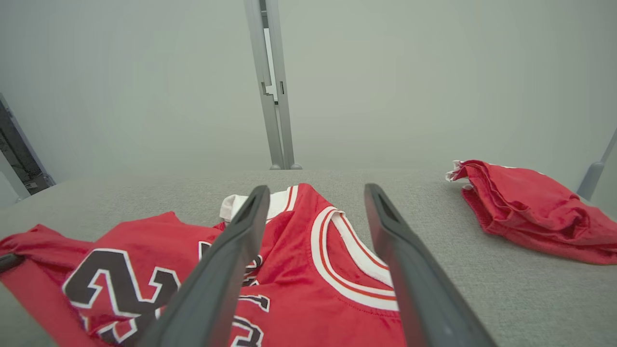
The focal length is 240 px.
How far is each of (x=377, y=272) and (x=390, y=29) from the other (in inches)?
23.76

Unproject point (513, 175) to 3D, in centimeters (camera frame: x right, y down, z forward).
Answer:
(28.2, 0.5, 31.8)

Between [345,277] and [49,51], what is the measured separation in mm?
1090

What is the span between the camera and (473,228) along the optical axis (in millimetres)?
285

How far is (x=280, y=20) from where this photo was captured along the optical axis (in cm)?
61.6

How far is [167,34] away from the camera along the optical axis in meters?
0.654

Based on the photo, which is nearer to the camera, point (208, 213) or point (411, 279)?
point (411, 279)

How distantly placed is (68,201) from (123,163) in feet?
1.703

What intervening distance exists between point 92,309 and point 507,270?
0.361 m

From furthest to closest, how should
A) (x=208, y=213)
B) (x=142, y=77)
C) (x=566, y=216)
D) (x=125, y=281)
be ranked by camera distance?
(x=142, y=77) → (x=208, y=213) → (x=566, y=216) → (x=125, y=281)

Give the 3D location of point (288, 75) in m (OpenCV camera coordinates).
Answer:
(-0.055, -0.274, 0.675)

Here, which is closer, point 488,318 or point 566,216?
point 488,318

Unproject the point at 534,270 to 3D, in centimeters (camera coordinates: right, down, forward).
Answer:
(23.0, 10.0, 23.0)

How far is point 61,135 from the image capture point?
84.4cm

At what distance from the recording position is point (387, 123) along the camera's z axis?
27.71 inches

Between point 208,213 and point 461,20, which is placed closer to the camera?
point 208,213

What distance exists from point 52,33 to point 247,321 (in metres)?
1.041

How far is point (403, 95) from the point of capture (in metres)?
0.665

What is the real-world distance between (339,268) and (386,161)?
58.4cm

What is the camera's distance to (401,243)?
77mm

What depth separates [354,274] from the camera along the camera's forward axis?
0.758ft

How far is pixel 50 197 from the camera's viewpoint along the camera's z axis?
451 millimetres

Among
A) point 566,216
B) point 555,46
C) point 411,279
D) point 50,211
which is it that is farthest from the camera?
point 555,46
